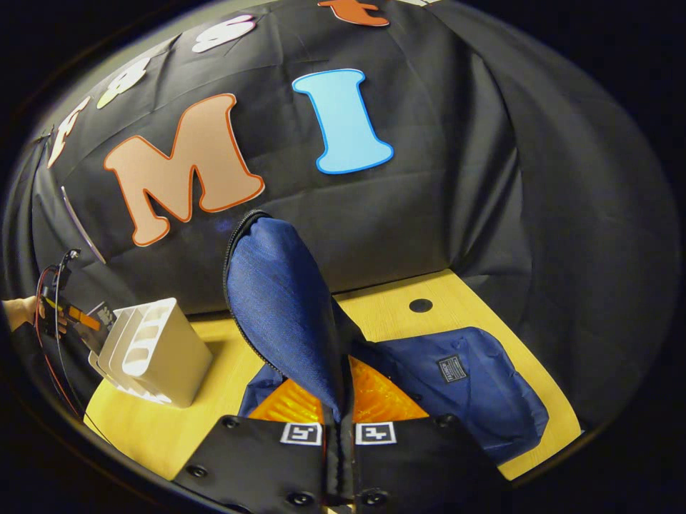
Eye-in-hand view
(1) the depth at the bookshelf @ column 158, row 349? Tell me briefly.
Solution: About 31.9cm from the camera.
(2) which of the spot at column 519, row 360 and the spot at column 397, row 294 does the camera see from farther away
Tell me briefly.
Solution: The spot at column 397, row 294, I'd say.
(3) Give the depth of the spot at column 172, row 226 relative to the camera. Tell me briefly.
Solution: Maybe 47.4cm.
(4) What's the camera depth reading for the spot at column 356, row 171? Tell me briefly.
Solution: It's about 53.0cm away.
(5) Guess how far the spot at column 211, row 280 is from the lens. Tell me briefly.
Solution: Approximately 57.4cm.
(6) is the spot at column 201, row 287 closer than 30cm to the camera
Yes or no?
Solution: No
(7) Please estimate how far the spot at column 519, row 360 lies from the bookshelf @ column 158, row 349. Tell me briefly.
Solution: I get 70.5cm.
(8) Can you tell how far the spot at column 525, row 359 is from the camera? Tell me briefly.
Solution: Estimated at 30.8cm.
